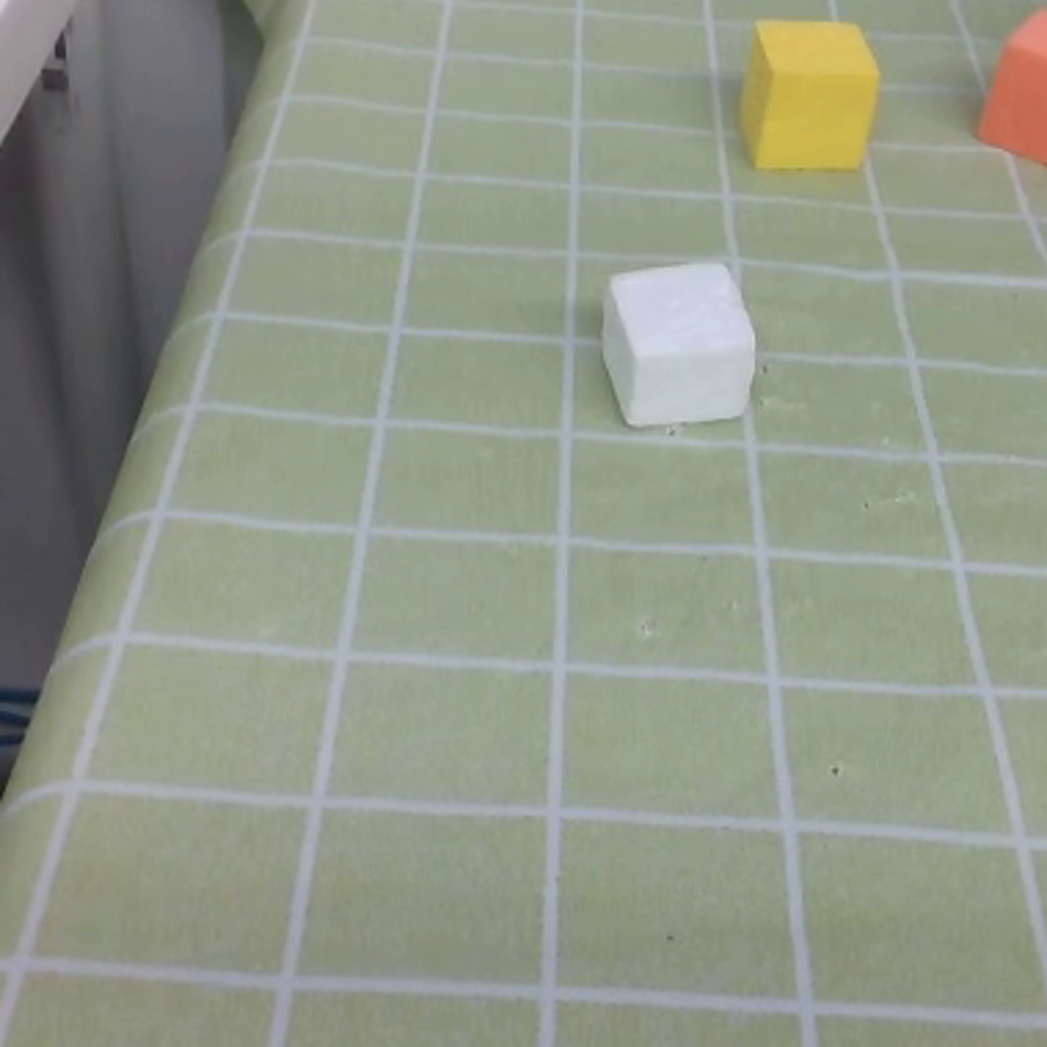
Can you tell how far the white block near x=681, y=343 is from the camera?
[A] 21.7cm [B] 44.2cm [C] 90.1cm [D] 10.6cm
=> B
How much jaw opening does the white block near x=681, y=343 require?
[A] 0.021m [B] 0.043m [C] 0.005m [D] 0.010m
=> B
